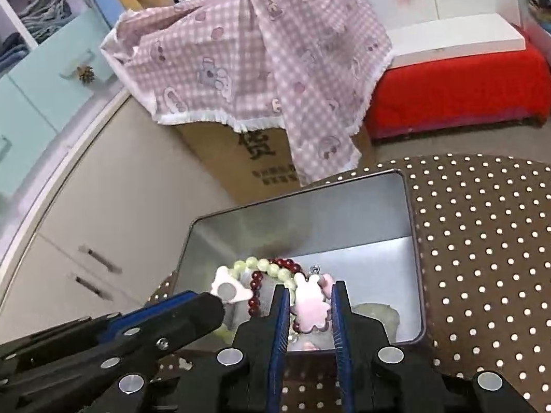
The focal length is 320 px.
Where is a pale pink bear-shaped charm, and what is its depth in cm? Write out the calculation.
Position in the image: (311, 310)
Edge pixels: (309, 332), (313, 274)
Span in pixels = sqrt((313 - 309)**2 + (332 - 274)**2) = 58 px
True span ~ 2.4 cm
Depth = focal length * true span / span in pixels = 320 * 2.4 / 58 = 13.2 cm
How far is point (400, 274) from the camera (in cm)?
20.1
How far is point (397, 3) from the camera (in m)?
1.077
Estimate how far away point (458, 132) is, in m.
1.175
